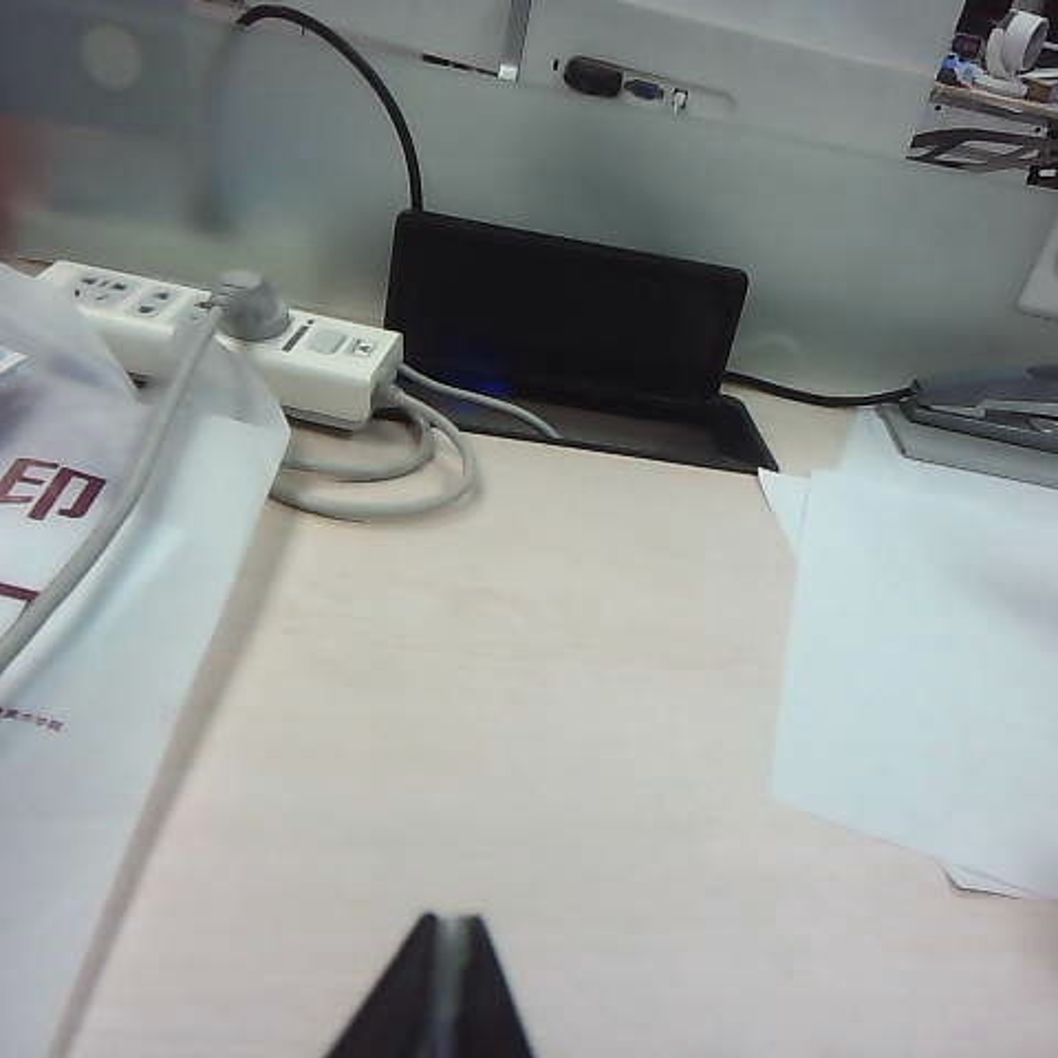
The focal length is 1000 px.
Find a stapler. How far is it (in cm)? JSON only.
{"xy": [1017, 406], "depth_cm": 70.0}
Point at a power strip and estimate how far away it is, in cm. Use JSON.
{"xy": [325, 364], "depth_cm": 50.7}
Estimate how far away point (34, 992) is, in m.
0.245
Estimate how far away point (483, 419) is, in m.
0.585
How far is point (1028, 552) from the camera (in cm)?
57.6
